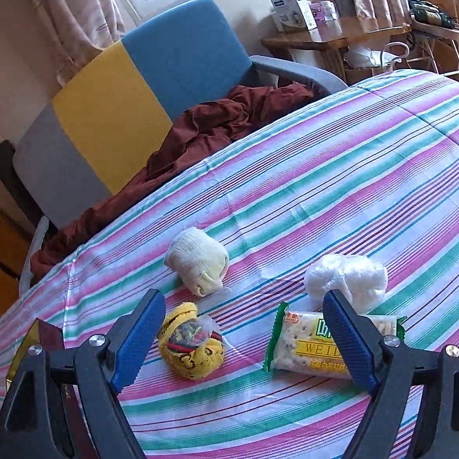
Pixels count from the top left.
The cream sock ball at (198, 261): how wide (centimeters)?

5.6 cm

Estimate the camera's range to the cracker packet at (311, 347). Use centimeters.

16.0 cm

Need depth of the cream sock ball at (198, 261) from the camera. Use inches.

9.0 in

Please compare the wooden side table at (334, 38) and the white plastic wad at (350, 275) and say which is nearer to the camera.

The white plastic wad

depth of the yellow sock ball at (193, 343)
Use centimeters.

17.2 cm

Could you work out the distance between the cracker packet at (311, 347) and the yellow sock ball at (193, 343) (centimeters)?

9.3 cm

